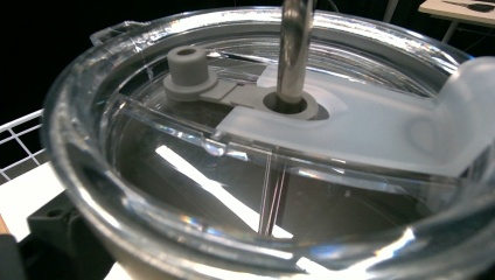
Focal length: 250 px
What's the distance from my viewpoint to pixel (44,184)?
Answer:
Approximately 0.235 m.
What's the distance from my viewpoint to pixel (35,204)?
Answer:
Approximately 0.219 m.
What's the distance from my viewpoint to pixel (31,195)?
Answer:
Approximately 0.225 m.
